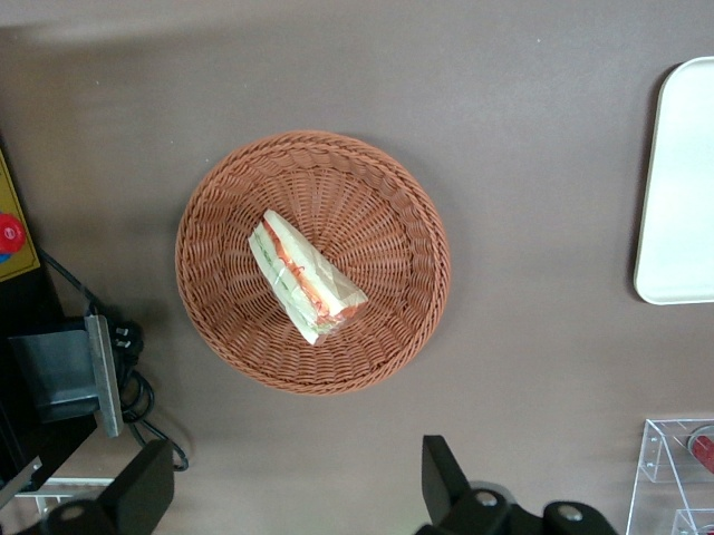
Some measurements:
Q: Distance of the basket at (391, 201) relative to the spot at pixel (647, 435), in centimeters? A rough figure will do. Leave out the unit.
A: 47
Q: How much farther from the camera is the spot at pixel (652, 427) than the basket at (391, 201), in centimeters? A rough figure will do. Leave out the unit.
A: 10
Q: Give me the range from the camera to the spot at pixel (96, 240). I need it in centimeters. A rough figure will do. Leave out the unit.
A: 51
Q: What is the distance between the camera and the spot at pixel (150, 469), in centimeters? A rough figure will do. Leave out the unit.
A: 12
